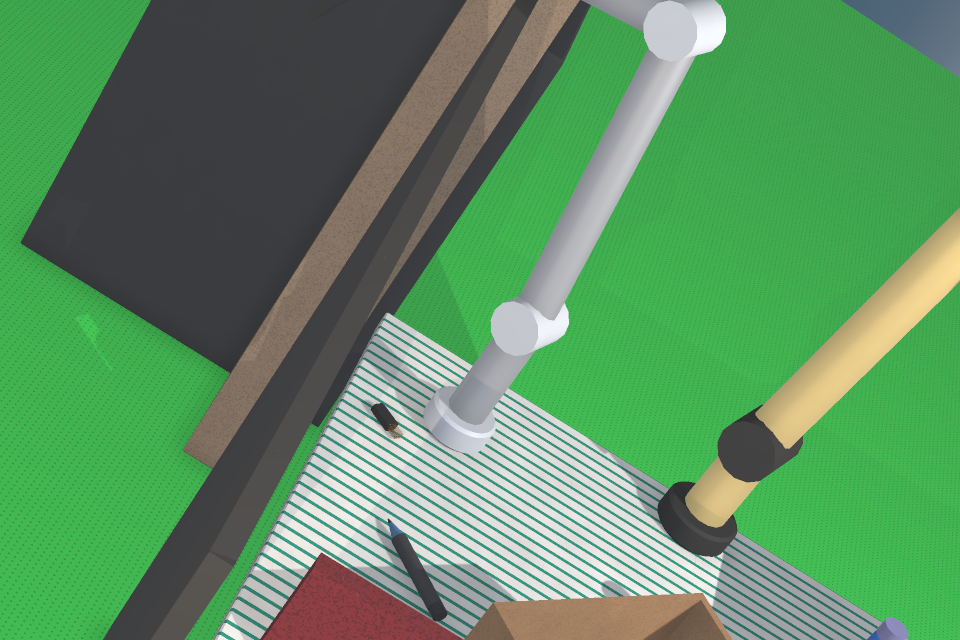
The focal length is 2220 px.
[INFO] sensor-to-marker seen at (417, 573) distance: 7.9 feet
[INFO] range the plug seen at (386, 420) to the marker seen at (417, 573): 0.8 feet
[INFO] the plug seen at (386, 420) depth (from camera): 8.5 feet
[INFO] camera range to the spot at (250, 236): 11.7 feet
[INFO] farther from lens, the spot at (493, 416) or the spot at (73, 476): the spot at (73, 476)
